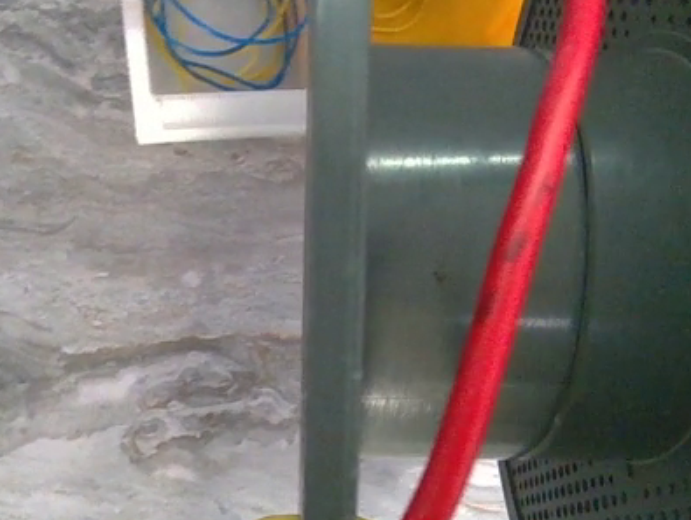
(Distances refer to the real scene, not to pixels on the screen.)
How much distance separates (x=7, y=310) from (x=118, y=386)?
7.8cm

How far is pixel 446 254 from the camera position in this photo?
0.331 ft

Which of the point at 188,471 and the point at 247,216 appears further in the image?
the point at 247,216

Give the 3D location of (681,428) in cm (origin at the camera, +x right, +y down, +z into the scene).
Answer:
(5.7, 2.9, 11.9)

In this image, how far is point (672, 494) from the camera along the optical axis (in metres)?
0.124

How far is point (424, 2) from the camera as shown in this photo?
0.500m

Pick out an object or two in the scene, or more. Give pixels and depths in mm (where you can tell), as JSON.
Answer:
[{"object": "grey spool", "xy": [641, 256], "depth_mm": 110}, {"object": "red cable", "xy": [513, 247]}]

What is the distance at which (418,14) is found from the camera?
1.634 ft

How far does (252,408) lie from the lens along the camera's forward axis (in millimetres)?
412

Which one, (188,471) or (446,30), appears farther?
(446,30)

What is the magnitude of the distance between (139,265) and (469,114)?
0.342m

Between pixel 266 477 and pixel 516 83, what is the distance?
34.3cm

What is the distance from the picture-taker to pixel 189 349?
410mm

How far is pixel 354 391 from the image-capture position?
5.8 centimetres

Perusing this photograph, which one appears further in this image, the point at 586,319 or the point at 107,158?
the point at 107,158

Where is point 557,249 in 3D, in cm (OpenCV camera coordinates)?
(3.3, -0.2, 10.9)

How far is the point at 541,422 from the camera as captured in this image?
121 mm

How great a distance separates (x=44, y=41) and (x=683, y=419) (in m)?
0.431
